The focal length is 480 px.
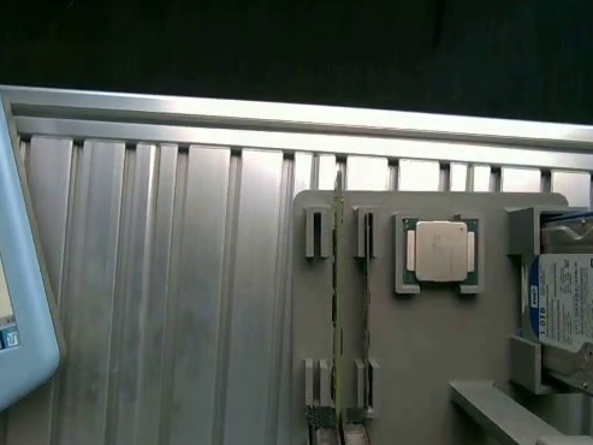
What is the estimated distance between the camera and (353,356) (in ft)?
1.120

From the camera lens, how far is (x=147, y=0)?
1.255 meters

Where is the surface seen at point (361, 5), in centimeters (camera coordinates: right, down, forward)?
(17.2, -57.2, 125.8)

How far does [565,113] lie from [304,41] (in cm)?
71.8

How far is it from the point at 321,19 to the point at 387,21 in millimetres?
175

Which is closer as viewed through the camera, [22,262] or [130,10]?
[22,262]

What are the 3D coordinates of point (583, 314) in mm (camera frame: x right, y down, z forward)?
(165, 53, 262)

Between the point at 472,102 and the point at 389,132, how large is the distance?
98.2 cm

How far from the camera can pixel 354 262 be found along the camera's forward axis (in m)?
0.347

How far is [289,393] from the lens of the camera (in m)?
0.346

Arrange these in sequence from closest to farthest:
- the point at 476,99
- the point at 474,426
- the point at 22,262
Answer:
1. the point at 22,262
2. the point at 474,426
3. the point at 476,99

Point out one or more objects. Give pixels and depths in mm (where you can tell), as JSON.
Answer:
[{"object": "grey holder plate", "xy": [413, 355], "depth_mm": 341}, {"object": "ribbed metal table", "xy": [171, 308], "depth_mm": 353}, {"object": "ram", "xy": [338, 308]}, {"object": "processor chip", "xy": [439, 249], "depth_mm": 334}]

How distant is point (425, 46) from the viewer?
1248mm

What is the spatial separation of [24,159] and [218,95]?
90.4 cm

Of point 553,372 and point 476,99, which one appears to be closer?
point 553,372

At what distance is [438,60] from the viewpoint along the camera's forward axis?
1245 millimetres

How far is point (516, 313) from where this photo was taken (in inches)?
13.55

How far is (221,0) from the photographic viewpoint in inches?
49.45
